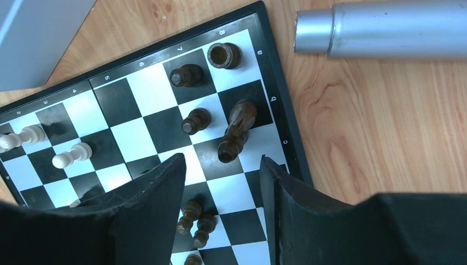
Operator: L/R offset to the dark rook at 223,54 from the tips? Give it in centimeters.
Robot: Something like 0.2cm to the right.
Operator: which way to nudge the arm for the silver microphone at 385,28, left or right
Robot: Right, no doubt.
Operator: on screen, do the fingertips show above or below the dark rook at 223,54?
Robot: The fingertips appear below the dark rook at 223,54 in the photo.
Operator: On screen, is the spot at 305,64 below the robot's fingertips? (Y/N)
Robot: N.
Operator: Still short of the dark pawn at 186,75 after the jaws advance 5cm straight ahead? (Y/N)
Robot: N
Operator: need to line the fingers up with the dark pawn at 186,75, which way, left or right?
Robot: The answer is left.
